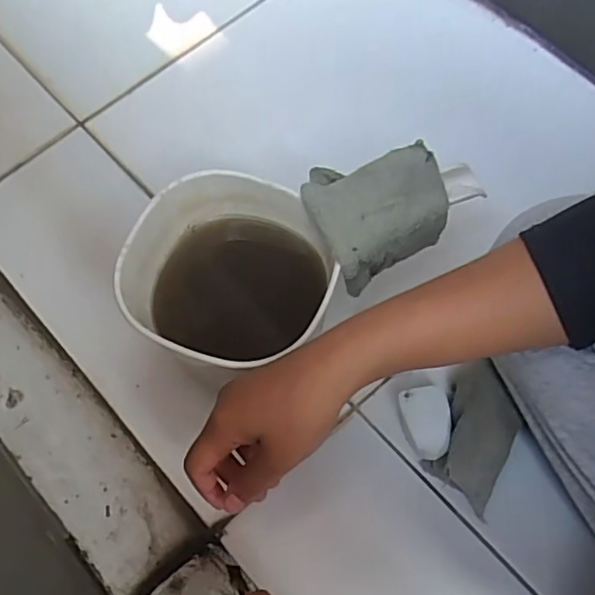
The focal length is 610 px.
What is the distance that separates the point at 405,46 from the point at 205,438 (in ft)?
1.64

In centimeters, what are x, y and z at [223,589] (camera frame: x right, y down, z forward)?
(-5.7, 22.4, 44.4)

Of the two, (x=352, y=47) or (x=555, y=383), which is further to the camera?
(x=352, y=47)

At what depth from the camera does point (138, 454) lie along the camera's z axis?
0.49 meters

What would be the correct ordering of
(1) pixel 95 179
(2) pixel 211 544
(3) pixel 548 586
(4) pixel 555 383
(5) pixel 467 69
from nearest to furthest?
(4) pixel 555 383
(3) pixel 548 586
(2) pixel 211 544
(1) pixel 95 179
(5) pixel 467 69

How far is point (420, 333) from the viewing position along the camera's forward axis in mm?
335

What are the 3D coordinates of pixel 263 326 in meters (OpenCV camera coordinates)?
(-0.032, 0.029, 0.582)

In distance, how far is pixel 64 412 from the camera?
516 mm

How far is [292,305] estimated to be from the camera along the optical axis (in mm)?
571

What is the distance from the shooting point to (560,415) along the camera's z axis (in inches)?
14.07

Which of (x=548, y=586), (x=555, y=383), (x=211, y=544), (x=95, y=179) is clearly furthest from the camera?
(x=95, y=179)

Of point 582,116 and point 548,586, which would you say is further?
point 582,116

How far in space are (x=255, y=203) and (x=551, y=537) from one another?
33.0 centimetres

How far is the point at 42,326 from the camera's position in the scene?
1.783 feet

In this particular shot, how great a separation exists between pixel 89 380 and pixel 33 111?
296mm

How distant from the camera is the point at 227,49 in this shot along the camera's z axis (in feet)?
2.21

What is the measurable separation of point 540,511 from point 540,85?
424mm

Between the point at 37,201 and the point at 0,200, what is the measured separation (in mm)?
38

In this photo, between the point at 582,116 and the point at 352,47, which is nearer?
the point at 582,116

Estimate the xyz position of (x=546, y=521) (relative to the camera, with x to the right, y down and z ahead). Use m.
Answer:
(0.183, 0.165, 0.428)

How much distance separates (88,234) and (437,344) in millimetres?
370

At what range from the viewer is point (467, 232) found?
0.64 m

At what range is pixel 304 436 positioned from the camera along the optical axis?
0.35 m
